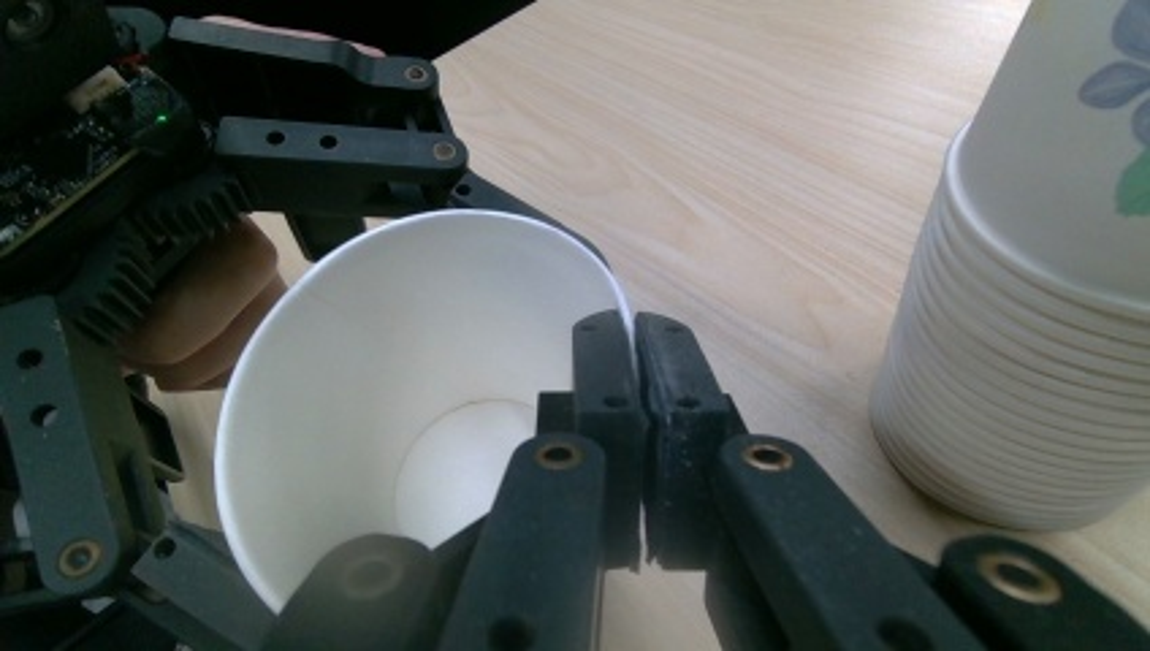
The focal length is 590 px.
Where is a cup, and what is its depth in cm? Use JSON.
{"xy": [408, 348], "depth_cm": 12.0}
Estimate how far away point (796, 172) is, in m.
0.284
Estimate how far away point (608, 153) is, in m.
0.327
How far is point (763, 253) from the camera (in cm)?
25.7
